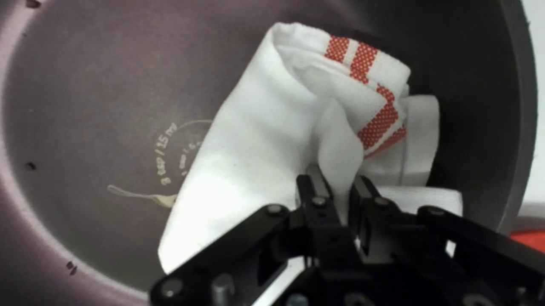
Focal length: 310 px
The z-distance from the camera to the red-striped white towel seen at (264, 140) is 16cm.
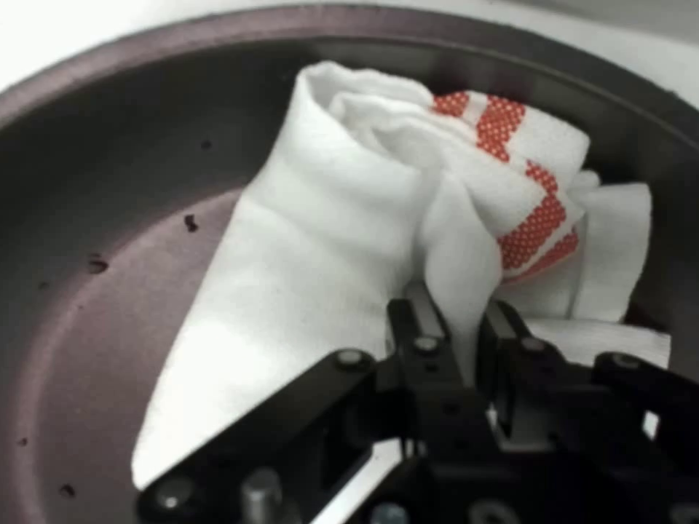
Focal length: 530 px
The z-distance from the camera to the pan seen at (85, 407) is 20cm.
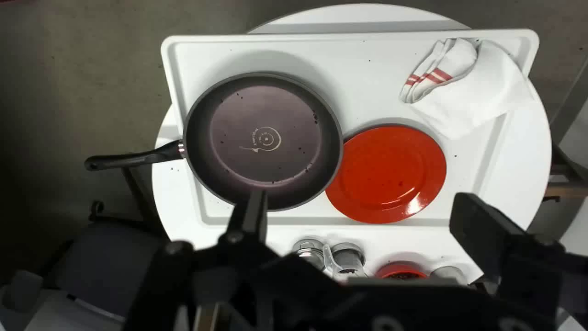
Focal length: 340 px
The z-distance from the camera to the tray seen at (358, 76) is 63cm.
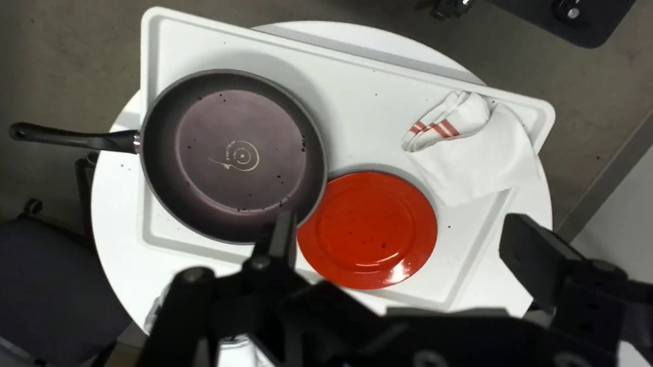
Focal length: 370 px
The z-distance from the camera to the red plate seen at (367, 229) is 71cm.
